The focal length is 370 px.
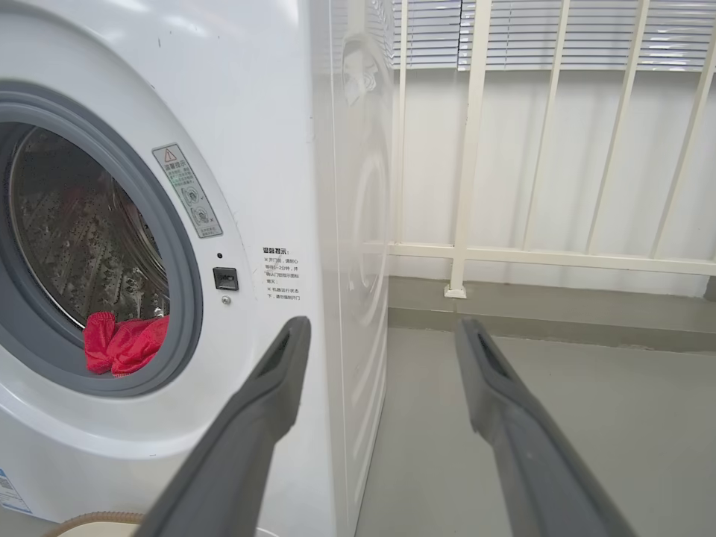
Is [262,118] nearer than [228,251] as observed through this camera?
Yes

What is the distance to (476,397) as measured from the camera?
8.5 cm

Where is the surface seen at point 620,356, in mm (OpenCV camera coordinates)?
(778, 259, 1032)

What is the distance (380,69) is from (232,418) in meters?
0.508

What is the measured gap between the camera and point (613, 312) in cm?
113.5

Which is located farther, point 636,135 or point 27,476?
point 636,135

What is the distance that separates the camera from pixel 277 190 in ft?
0.946

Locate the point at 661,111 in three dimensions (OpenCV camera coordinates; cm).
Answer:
(92.4, -48.1, 109.3)

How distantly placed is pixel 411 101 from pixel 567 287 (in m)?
0.865

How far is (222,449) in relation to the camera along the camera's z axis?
2.57 inches

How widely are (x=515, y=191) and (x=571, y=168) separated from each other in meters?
0.182

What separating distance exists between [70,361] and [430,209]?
3.645 feet

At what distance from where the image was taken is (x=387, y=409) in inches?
32.82

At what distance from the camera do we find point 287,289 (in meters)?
0.316

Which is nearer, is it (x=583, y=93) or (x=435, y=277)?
(x=583, y=93)

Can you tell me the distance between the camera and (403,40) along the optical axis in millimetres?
1167

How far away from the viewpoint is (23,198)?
1.626 feet
